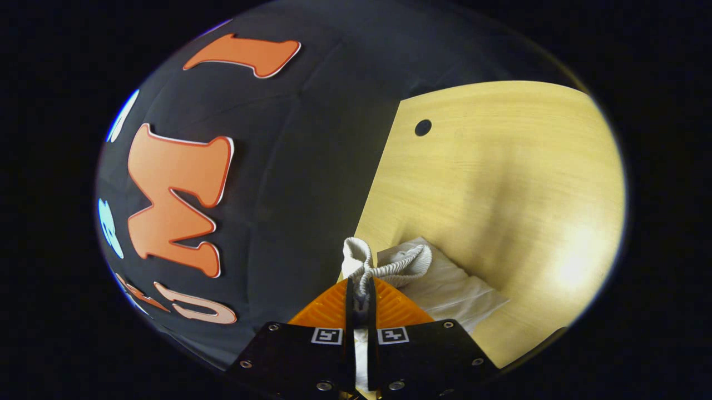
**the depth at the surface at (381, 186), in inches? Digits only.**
17.5

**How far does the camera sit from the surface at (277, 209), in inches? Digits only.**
13.5

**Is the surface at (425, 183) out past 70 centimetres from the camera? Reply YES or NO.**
NO

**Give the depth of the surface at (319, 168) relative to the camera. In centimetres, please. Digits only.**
37.1

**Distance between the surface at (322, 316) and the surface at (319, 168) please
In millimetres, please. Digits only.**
337

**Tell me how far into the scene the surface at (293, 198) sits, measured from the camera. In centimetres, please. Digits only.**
35.7

